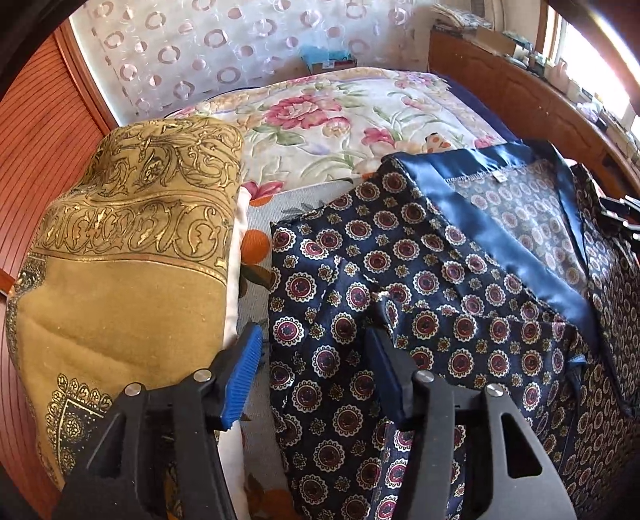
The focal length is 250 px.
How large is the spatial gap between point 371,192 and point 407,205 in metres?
0.02

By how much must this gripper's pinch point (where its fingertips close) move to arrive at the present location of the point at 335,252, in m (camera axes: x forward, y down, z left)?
(0.005, -0.044, -0.012)

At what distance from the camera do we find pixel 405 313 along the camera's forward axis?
117 mm

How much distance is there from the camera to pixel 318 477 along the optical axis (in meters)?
0.08

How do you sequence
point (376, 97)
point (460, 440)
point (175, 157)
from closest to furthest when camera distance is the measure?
point (460, 440) → point (175, 157) → point (376, 97)

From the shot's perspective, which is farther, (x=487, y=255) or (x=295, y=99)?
(x=295, y=99)

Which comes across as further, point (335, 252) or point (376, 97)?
point (376, 97)

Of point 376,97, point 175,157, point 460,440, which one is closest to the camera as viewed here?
point 460,440

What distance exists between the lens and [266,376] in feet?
0.36

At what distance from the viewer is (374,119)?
2.070 feet

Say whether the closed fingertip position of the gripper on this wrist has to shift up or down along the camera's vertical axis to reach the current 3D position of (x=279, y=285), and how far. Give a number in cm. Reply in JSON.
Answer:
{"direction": "up", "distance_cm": 2.7}

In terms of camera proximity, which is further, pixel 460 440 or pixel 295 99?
pixel 295 99

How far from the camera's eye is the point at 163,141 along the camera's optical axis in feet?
0.36

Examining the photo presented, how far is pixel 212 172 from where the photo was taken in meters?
0.12

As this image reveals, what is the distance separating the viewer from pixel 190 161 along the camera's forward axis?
4.36 inches

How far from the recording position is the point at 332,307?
0.12 metres

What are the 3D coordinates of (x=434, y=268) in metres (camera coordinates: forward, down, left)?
(0.127, 0.000, -0.068)

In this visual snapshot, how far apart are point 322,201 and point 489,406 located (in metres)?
0.14

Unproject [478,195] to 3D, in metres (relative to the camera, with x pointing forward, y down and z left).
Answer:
(0.148, -0.054, -0.122)

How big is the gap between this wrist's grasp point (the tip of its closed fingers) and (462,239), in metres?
0.11

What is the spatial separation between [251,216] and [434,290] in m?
0.12

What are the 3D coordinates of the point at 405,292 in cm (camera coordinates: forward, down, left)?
(12.3, 1.2, -4.8)

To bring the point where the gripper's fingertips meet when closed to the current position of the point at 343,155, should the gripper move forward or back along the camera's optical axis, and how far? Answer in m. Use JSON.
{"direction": "forward", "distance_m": 0.422}

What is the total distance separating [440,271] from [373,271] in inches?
1.55

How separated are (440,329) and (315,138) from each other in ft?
2.05

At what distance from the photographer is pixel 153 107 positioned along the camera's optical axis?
3.852 ft

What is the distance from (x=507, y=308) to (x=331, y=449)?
123 mm
